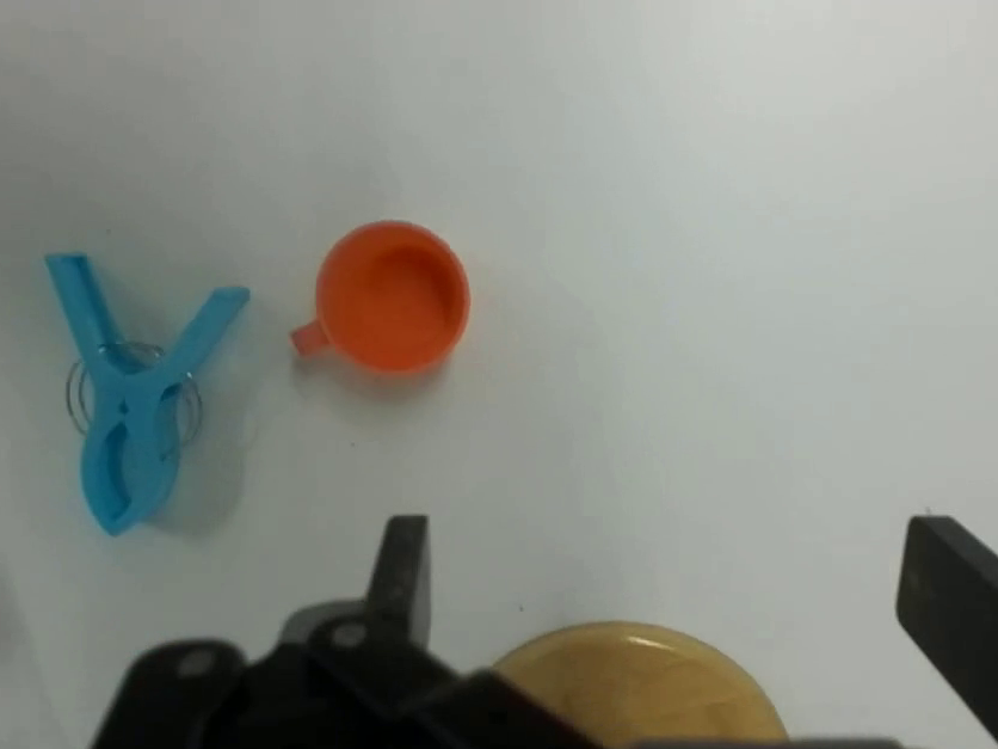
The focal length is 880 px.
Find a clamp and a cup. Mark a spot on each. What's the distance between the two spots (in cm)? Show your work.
Clamp: pixel (130, 404), depth ≈ 36.5 cm
Cup: pixel (393, 302), depth ≈ 35.2 cm
Difference across the image ≈ 11.8 cm
Depth difference = 36.5 − 35.2 = 1.3 cm
Straight-line distance = √(difference across the image² + depth difference²) = √(11.8² + 1.3²) = 11.9 cm
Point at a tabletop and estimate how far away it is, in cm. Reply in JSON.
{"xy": [738, 335], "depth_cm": 35.9}
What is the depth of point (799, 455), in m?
0.368
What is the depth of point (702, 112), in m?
0.340
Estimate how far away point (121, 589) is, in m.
0.411
